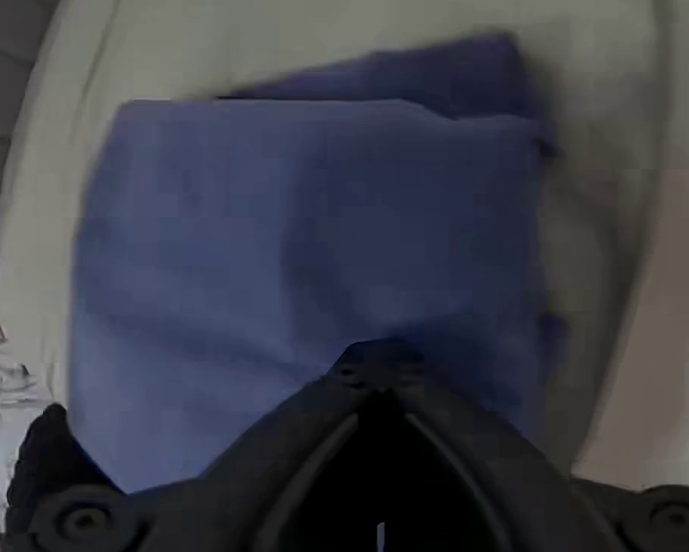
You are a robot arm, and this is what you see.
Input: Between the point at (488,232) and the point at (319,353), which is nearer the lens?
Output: the point at (488,232)
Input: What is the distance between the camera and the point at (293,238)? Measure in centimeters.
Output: 12.2 cm
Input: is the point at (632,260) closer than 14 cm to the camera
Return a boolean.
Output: true
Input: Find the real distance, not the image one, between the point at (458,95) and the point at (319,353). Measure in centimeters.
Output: 8.4 cm
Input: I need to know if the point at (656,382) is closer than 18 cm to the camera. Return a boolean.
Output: true
